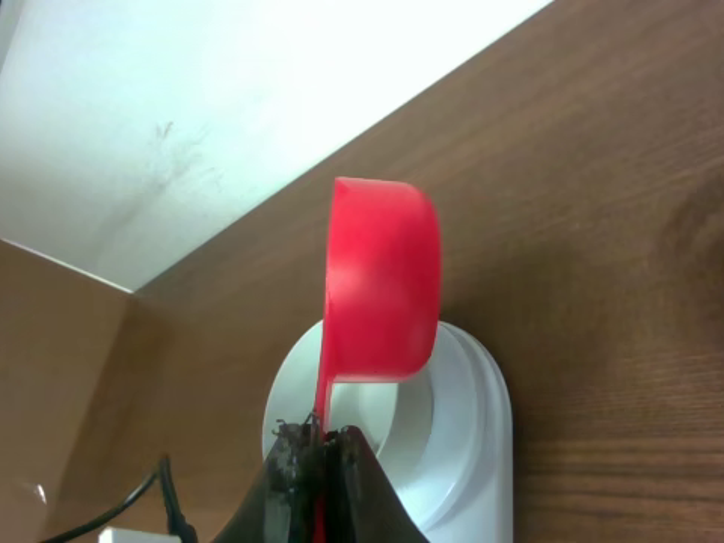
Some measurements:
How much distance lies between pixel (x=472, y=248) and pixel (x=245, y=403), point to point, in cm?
About 29.8 cm.
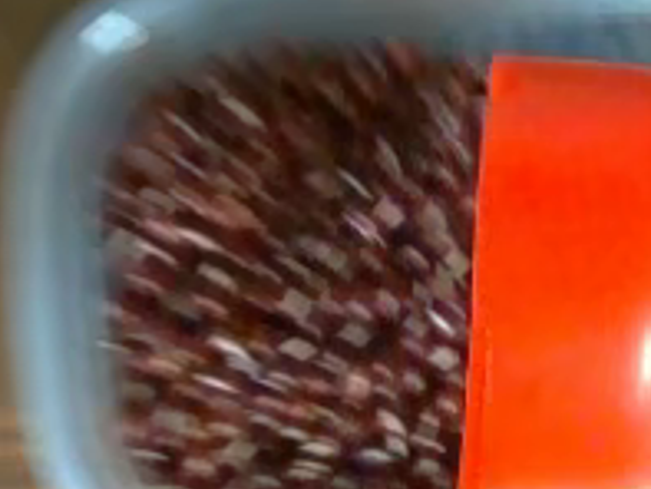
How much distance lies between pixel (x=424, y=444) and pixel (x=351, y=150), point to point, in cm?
About 5.9 cm.
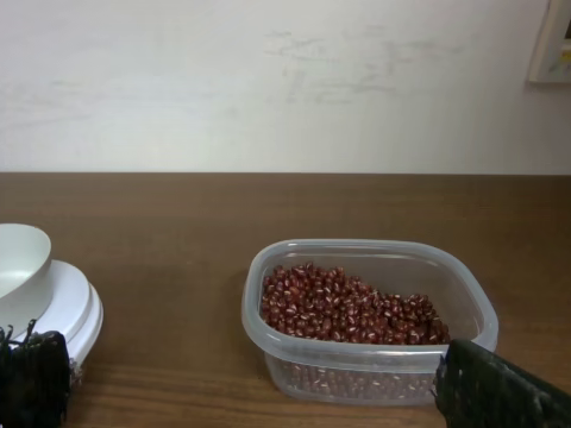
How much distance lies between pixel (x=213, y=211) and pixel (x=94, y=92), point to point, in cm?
About 27.4 cm.
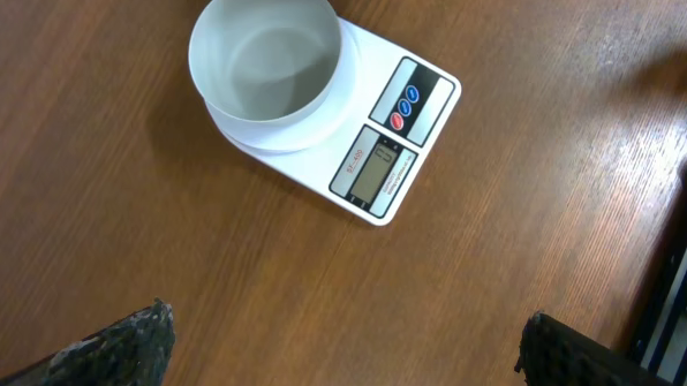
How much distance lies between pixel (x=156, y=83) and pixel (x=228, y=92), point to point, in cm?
About 11.7 cm.
